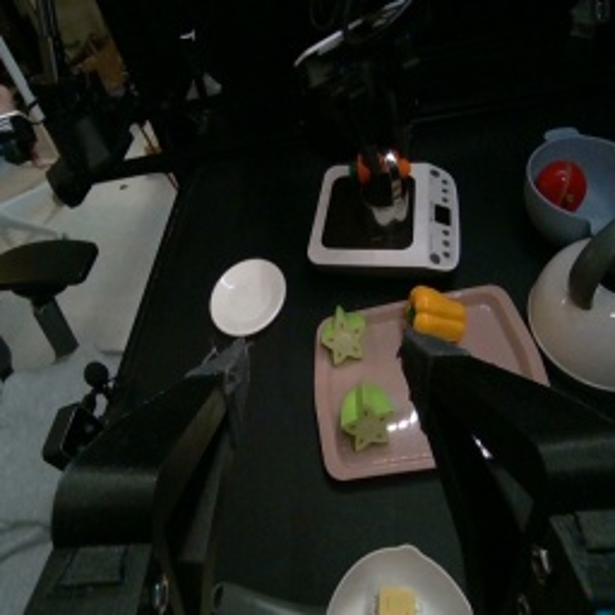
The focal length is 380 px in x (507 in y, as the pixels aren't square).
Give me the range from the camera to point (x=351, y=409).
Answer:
0.354 m
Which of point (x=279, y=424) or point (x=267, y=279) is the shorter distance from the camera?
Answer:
Point (x=279, y=424)
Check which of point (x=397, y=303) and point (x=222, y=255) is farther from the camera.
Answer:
Point (x=222, y=255)
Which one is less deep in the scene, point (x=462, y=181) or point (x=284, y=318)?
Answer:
Point (x=284, y=318)
